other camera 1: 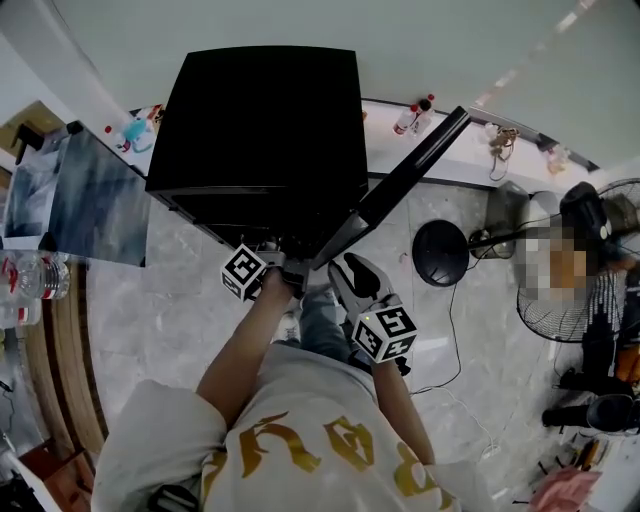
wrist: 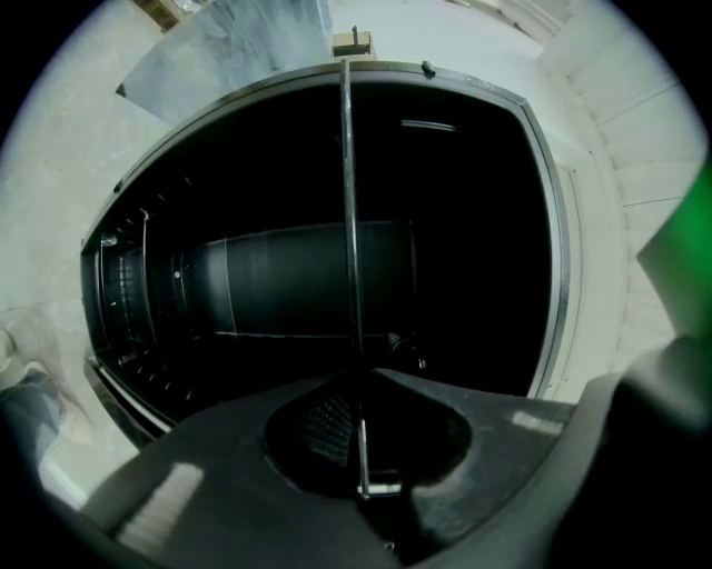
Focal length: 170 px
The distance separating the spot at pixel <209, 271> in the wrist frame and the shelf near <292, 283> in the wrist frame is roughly twenty-seven centimetres.
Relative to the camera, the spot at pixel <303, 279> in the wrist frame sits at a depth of thirty-eight centimetres.
